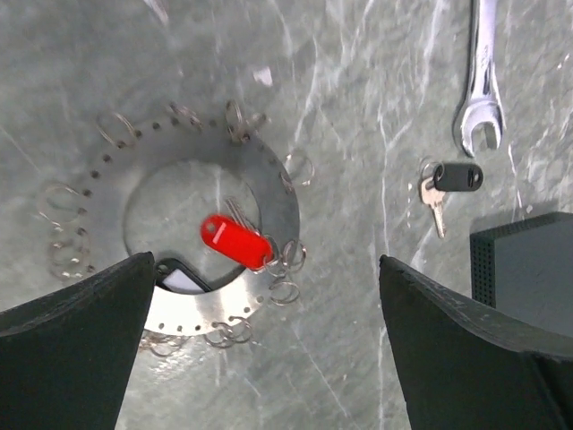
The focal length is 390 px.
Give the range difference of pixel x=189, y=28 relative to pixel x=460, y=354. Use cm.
Roughly 14.8 centimetres farther from the camera.
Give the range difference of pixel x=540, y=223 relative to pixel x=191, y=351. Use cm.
Roughly 6.2 centimetres farther from the camera.
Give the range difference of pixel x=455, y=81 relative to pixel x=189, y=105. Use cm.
Roughly 5.9 centimetres farther from the camera.
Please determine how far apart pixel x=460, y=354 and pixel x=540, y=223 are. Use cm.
Approximately 29.8 centimetres.
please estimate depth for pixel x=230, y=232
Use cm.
25.1 centimetres, roughly.
